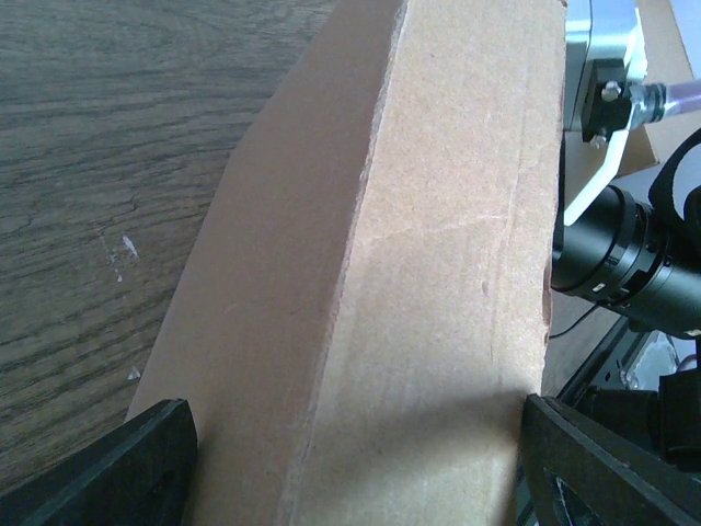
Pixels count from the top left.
Prompt: Depth of the surface at (157, 58) from the viewer in millimeters?
Response: 244 mm or so.

Prompt: closer one? the surface at (349, 175) / the surface at (599, 410)
Response: The surface at (349, 175) sits closer.

Prompt: Depth reading at the surface at (389, 36) in millimeters?
Response: 102 mm, roughly.

Prompt: the surface at (412, 489) further than 30 mm from cam
Return a boolean.
Response: True

Prompt: Is the surface at (554, 403) in excess of 42 mm from the lens? Return a boolean.
Response: True

Prompt: I'd like the distance from the camera to the surface at (535, 434). (in millimeters)
Response: Looks like 87 mm.

